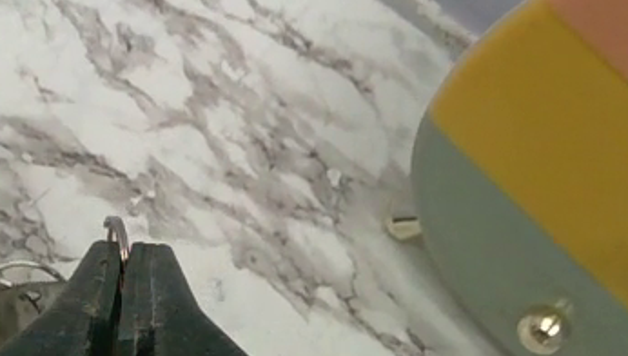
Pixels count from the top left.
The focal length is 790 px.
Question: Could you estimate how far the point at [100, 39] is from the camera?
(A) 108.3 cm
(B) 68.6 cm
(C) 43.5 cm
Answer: C

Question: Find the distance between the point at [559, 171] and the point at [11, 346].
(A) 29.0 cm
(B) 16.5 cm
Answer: A

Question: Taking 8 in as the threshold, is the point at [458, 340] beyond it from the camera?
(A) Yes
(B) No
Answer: A

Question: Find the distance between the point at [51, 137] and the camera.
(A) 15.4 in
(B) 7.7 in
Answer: A

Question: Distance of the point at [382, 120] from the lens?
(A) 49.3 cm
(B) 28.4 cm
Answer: A

